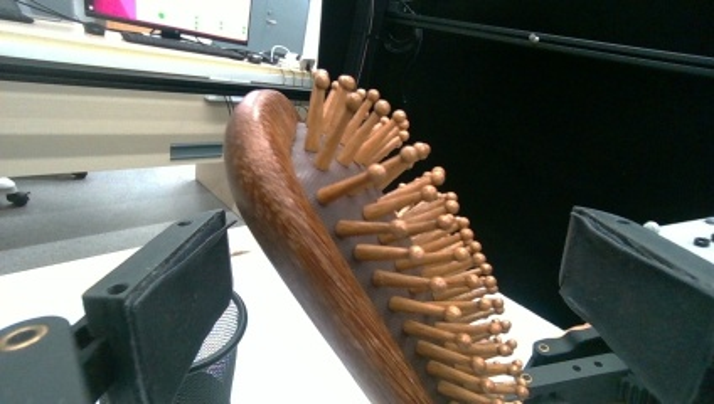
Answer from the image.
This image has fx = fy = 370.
Input: For this image, determine the depth of the spot at pixel <39, 147>. Give it in cm.
Output: 111.8cm
Input: Give me the range from the camera to the spot at pixel <58, 270>. Give it in cm.
Output: 39.8cm
Input: Give me the direct distance from the spot at pixel <91, 58> to the brush at <287, 219>. Give it in cm.
Output: 133.6cm
Input: Answer this for the image: the brush at <287, 219> closer to the camera than the spot at pixel <549, 169>? Reply YES or NO.
Output: YES
Input: What depth does the camera see the spot at pixel <91, 58> at in cm?
Output: 106.4cm
Input: For this image, determine the depth of the spot at pixel <655, 209>. Give it in cm.
Output: 97.2cm
Input: Camera-to-spot at pixel <78, 253> range in cm?
Output: 131.2cm
